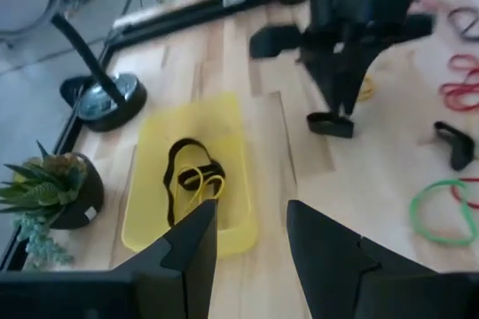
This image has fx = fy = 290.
Out of the small potted plant and the black desk lamp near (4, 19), which is farther from where the gripper's fingertips are? The black desk lamp
Which direction, right or left, gets the black desk lamp over to the translucent-yellow bin near (205, 120)? Right
Going by the picture alone, is the black desk lamp up or down from the translucent-yellow bin near (205, 120)? One word. Up
